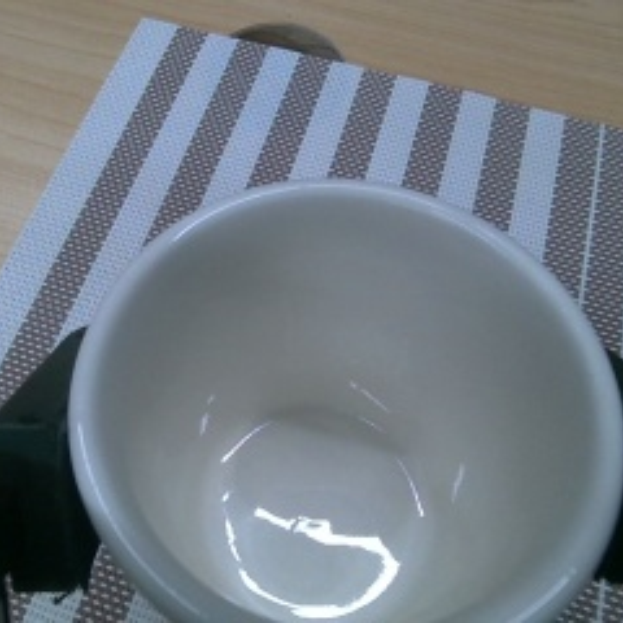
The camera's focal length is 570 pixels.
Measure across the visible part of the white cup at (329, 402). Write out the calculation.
Actual span ≈ 6.8 cm
Endpoints: (71, 402), (619, 402)
Span in the image = 619 - 71 = 548 px
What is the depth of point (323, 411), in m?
0.111
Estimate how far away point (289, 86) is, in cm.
19.0
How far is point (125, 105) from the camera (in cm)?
18.7
